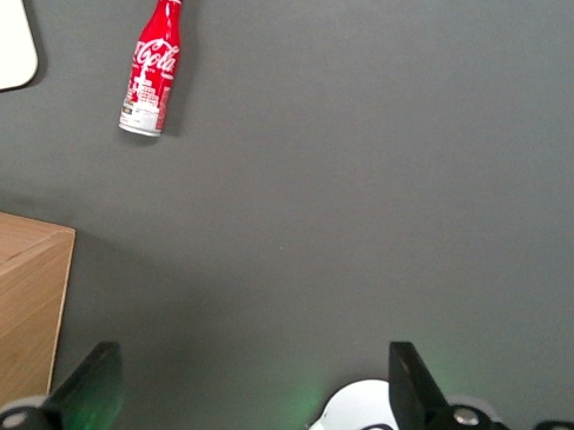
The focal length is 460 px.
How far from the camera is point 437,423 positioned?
0.321ft

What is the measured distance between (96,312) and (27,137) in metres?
0.262

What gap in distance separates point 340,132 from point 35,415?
0.543 meters

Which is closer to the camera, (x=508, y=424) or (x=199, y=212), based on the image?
(x=199, y=212)

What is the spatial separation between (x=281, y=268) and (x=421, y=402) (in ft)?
1.780

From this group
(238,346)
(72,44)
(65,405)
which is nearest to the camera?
(65,405)

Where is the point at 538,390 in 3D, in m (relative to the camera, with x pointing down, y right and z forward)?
(0.266, 0.380, 0.701)

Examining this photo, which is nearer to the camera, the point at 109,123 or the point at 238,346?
the point at 109,123

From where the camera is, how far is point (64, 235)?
589mm

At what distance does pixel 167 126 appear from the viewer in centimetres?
59.8

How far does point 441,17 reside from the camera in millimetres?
571

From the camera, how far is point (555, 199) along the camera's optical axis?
0.634m

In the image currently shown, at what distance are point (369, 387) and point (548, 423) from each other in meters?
0.629

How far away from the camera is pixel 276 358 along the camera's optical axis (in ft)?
2.221

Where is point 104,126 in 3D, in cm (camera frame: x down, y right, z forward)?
(-11.8, -24.4, 59.6)

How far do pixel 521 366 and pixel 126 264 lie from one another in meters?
0.601

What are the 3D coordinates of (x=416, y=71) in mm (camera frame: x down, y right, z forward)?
(-189, 169, 589)

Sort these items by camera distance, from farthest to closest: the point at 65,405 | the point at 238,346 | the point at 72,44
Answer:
the point at 238,346
the point at 72,44
the point at 65,405

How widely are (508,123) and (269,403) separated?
1.727 ft

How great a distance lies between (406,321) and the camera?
671 millimetres

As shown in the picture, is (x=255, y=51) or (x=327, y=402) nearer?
(x=255, y=51)

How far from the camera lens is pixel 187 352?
67.0 centimetres

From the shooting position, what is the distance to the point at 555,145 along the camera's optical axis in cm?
61.5
